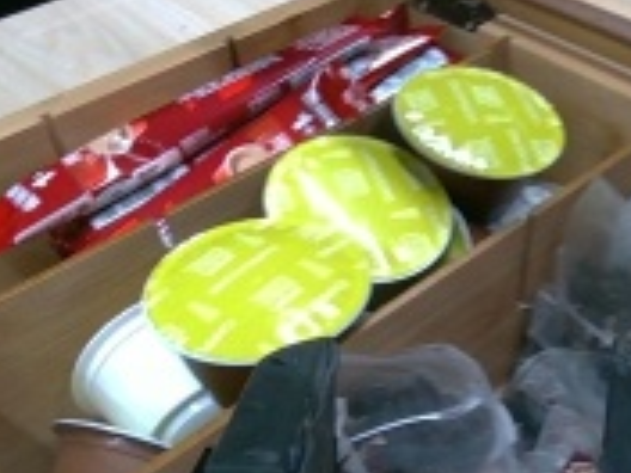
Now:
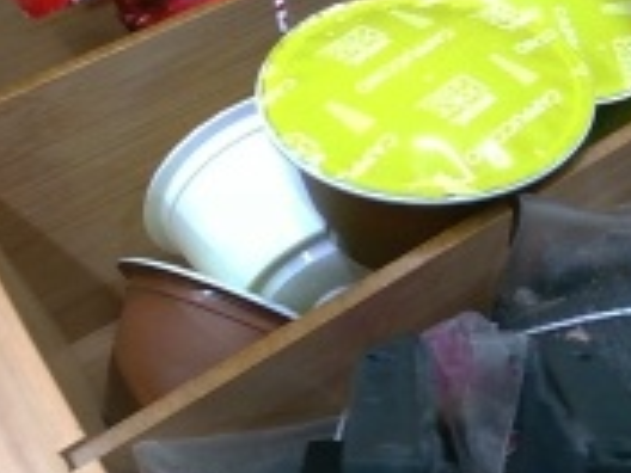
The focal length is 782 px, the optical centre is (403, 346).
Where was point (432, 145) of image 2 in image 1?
[258, 324]
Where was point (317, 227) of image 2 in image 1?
[197, 386]
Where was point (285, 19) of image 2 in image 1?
[169, 241]
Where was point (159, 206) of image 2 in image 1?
[83, 381]
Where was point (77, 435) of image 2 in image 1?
out of view
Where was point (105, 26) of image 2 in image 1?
[40, 250]
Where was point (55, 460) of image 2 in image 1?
out of view
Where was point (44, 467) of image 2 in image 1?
out of view
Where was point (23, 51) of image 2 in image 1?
out of view
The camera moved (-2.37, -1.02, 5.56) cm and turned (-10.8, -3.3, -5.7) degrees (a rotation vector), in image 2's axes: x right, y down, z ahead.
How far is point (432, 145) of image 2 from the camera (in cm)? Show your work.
Same point in image 1: (258, 324)
Lens distortion: small
Without the rotation = (258, 324) rotated by (10.8, 3.3, 5.7) degrees = (312, 163)
Parallax in x = 312 - 432 = -120 px
Pixels from centre = 312 - 403 = -91 px
Depth = (focal length * move right - pixels from centre * move ahead) / parallax = (782 * (-2.37) - (-91) * 5.56) / (-120) = (-1853.34 - (-505.96)) / (-120) = -1347.38 / (-120) = 11.2 cm
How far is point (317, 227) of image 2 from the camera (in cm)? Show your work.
Same point in image 1: (197, 386)
Lens distortion: small
Without the rotation = (197, 386) rotated by (10.8, 3.3, 5.7) degrees = (247, 220)
Parallax in x = 247 - 317 = -70 px
Pixels from centre = 247 - 403 = -156 px
Depth = (focal length * move right - pixels from centre * move ahead) / parallax = (782 * (-2.37) - (-156) * 5.56) / (-70) = (-1853.34 - (-867.36)) / (-70) = -985.98 / (-70) = 14.1 cm
